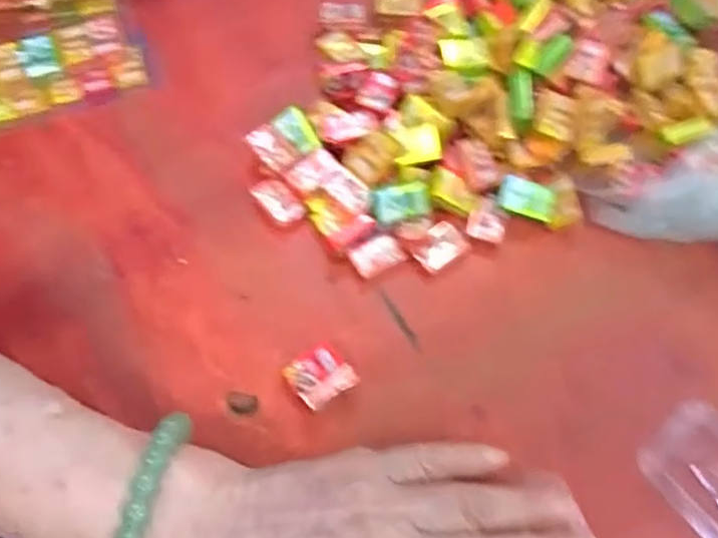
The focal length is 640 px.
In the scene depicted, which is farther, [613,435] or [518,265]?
[518,265]

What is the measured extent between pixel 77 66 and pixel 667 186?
306 millimetres

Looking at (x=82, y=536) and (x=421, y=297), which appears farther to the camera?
(x=421, y=297)

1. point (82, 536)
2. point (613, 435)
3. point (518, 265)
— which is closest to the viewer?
point (82, 536)

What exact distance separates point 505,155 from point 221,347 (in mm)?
170

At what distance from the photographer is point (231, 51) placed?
1.216 ft

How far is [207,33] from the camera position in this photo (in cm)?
37.6

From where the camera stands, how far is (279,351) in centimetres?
29.8

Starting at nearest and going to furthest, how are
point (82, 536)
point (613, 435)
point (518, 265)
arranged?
1. point (82, 536)
2. point (613, 435)
3. point (518, 265)

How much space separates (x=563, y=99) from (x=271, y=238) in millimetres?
159

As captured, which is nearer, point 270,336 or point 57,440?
point 57,440

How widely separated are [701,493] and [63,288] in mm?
305

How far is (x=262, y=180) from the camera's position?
32.5cm

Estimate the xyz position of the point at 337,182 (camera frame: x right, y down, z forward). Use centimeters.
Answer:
(-1.1, -4.2, 31.5)

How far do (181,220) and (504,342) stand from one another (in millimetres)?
169

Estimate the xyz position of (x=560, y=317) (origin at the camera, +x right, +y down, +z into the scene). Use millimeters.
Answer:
(98, 24, 309)

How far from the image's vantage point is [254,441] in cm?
28.4

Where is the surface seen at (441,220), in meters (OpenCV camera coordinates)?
(0.041, -0.023, 0.315)

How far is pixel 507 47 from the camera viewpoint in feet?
1.110

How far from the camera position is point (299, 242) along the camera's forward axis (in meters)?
0.317

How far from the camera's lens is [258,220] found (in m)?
0.320

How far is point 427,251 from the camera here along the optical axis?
0.311 m

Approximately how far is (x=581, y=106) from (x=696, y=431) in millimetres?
161
